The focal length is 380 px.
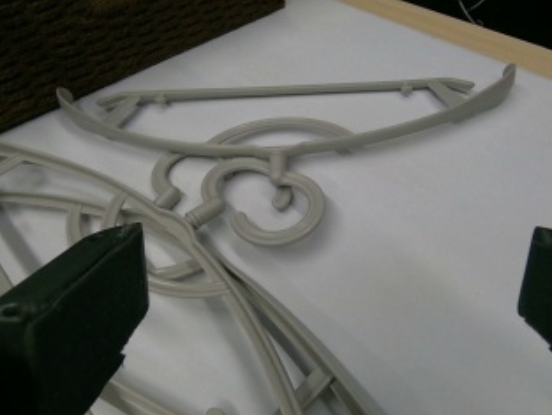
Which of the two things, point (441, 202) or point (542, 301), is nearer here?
point (542, 301)

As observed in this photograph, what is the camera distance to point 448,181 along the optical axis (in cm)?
28.2

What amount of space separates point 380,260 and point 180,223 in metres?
0.13

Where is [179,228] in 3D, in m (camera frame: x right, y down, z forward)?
(-0.065, 0.014, 0.260)

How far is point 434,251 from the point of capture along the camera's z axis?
24.6 centimetres

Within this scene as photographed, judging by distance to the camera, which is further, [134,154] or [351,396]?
[134,154]

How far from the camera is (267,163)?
30.5cm

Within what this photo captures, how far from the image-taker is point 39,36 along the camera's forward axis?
0.34 m

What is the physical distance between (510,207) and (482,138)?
0.07 metres

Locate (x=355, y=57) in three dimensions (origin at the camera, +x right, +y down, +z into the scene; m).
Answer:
(0.085, -0.160, 0.403)

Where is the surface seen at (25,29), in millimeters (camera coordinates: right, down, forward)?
(-211, -151, 331)

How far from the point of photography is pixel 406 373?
20.0cm

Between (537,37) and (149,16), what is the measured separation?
159.6cm

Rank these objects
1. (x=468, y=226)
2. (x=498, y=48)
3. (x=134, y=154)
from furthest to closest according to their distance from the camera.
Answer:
(x=498, y=48) > (x=134, y=154) > (x=468, y=226)

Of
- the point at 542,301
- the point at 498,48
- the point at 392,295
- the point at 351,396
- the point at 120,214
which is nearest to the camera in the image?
the point at 542,301

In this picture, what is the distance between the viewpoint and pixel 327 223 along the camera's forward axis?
0.881ft

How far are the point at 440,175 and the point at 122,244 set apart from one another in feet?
0.85

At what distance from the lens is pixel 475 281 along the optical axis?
0.23 m

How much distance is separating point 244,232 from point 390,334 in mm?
112

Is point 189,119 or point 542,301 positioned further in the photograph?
point 189,119

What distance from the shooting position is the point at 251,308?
22.6cm

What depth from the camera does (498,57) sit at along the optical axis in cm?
39.7

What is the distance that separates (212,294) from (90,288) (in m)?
0.16
